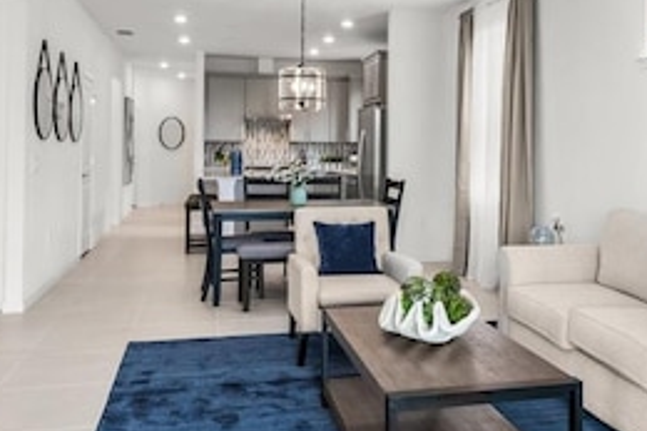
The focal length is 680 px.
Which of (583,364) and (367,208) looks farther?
(367,208)

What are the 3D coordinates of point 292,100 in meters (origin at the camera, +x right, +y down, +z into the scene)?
(-0.31, -1.22, 7.07)

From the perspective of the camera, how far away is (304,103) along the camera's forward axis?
699cm

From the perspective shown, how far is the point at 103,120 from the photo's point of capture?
9.55m

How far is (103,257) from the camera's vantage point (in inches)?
320

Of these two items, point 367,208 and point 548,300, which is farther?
point 367,208

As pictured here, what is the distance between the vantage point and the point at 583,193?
4937 millimetres

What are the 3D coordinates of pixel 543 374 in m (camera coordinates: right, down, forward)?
(0.78, 0.55, 2.41)

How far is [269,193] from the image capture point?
7765 mm

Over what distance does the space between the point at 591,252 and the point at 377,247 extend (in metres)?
1.38

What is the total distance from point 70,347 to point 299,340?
60.0 inches

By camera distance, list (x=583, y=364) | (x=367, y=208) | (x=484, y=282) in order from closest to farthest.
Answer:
(x=583, y=364), (x=367, y=208), (x=484, y=282)

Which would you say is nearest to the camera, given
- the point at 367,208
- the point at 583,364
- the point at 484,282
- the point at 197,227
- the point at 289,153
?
the point at 583,364

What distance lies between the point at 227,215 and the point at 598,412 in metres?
3.14

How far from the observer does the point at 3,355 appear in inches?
172

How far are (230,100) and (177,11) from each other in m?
4.11

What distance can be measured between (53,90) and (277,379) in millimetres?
3742

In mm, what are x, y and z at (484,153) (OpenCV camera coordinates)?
(1641, -650, 6765)

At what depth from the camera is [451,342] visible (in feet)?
9.36

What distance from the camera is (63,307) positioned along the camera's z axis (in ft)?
18.5

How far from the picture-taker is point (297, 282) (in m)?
4.33

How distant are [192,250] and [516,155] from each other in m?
4.46

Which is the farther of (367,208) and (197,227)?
(197,227)
